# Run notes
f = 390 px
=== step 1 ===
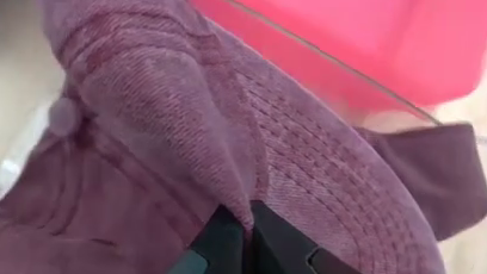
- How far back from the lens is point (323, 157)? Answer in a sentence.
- Point (323, 157) sits about 12.6 cm away.
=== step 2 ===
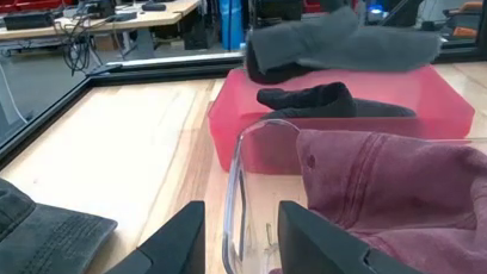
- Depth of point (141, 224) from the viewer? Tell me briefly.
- 36.0 cm, roughly.
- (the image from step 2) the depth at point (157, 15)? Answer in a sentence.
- That's 210.4 cm.
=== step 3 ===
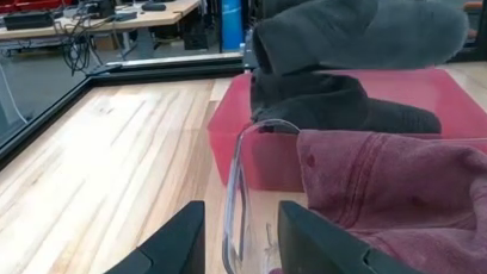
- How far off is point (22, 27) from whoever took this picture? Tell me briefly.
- 216.8 cm or so.
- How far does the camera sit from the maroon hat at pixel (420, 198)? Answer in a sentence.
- I'd say 23.9 cm.
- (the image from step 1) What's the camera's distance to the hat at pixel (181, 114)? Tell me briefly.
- Depth: 10.0 cm.
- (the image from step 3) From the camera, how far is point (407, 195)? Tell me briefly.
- Somewhere near 24.2 cm.
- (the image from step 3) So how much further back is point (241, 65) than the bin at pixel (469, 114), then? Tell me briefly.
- 35.9 cm behind.
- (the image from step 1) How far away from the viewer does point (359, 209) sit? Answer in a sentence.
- I'd say 12.9 cm.
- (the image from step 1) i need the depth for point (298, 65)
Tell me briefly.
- Maybe 22.3 cm.
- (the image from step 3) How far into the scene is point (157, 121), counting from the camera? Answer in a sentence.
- The camera is 58.2 cm from point (157, 121).
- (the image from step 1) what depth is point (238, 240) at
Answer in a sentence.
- Its depth is about 7.8 cm.
